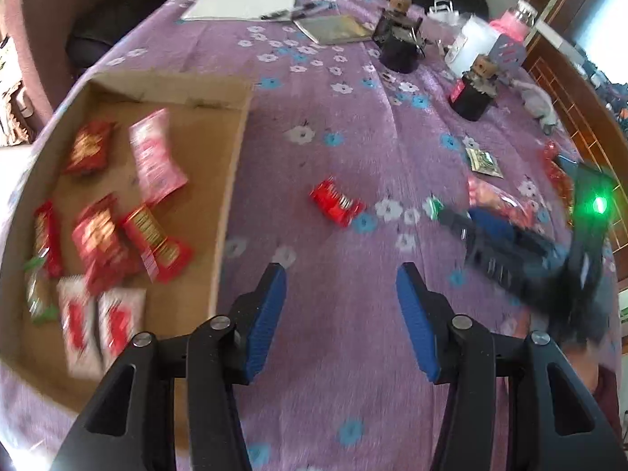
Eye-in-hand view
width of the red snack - 2 centimetres.
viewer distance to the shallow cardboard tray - 18 centimetres.
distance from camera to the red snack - 22 centimetres.
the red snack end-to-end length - 4 centimetres.
